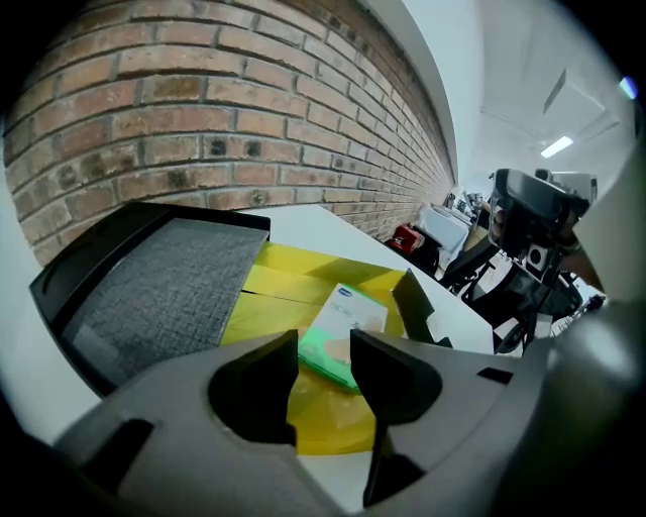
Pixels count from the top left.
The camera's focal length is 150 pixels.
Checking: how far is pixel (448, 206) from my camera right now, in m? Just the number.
2.845
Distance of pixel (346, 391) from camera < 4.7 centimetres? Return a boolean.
false
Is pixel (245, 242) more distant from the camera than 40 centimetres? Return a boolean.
false
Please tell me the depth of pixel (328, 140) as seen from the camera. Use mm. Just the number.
400
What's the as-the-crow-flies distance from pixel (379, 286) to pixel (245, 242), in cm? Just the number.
19.9
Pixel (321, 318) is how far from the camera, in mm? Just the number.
150
